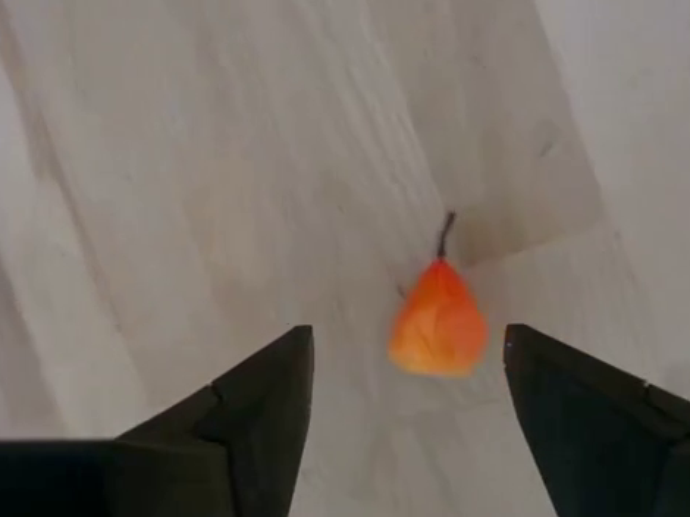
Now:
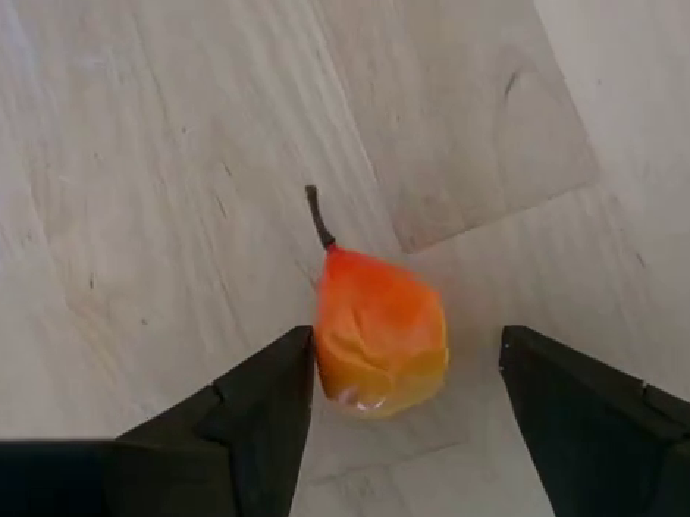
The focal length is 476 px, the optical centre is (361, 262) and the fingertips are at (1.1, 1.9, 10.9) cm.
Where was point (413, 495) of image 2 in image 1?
[466, 432]
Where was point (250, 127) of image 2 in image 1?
[354, 176]
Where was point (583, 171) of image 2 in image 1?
[596, 215]
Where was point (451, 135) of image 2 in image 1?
[500, 183]
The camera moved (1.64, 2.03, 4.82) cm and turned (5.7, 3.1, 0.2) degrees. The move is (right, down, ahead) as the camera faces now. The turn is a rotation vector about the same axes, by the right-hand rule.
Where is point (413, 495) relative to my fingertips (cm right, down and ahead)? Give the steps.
In image 1: (466, 432)
Lens distortion: small
Corrected for the turn = (466, 432) rotated by (-5.7, -3.1, -0.2) degrees = (444, 485)
Parallax in x = 444 - 413 = 31 px
Pixels from centre = 444 - 361 = 83 px
Depth = (focal length · move right - pixels from centre · move ahead) / parallax = (476 · 1.64 - 83 · 4.82) / 31 = (780.64 - 400.06) / 31 = 380.58 / 31 = 12.3 cm
Right of the camera = (x - centre x) · depth / focal length = (413 - 361) · 12.3 / 476 = 1.3 cm
Down from the camera = (y - centre y) · depth / focal length = (495 - 262) · 12.3 / 476 = 6.0 cm
Offset = (right, down, depth) - fingertips = (1.3, 6.0, 12.3) - (1.1, 1.9, 10.9) = (0.2, 4.1, 1.4) cm
Between the fingers? no
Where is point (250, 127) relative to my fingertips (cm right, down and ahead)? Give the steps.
In image 1: (354, 176)
Lens distortion: small
Corrected for the turn = (354, 176) rotated by (-5.7, -3.1, -0.2) degrees = (328, 224)
Parallax in y = 224 - 127 = 97 px
Pixels from centre = 224 - 262 = -38 px
Depth = (focal length · move down - pixels from centre · move ahead) / parallax = (476 · 2.03 - (-38) · 4.82) / 97 = (966.28 - (-183.16)) / 97 = 1149.44 / 97 = 11.8 cm
Right of the camera = (x - centre x) · depth / focal length = (250 - 361) · 11.8 / 476 = -2.8 cm
Down from the camera = (y - centre y) · depth / focal length = (127 - 262) · 11.8 / 476 = -3.3 cm
Offset = (right, down, depth) - fingertips = (-2.8, -3.3, 11.8) - (1.1, 1.9, 10.9) = (-3.9, -5.2, 0.9) cm
Between the fingers? no
